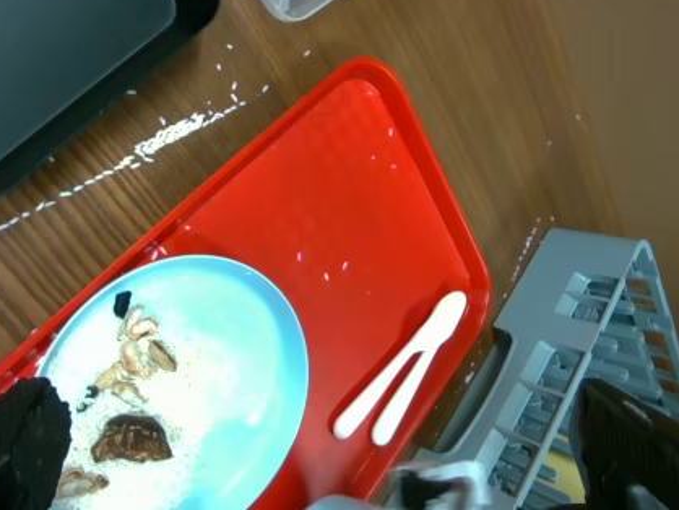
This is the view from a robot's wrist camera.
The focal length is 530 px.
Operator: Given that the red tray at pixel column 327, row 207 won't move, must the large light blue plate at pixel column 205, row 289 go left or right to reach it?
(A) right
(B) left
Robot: A
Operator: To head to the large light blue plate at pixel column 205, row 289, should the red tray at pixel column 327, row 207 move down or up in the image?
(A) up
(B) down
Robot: B
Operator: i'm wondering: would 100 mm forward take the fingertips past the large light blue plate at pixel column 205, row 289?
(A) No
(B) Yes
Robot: A
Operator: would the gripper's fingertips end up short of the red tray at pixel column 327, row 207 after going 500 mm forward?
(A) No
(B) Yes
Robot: A
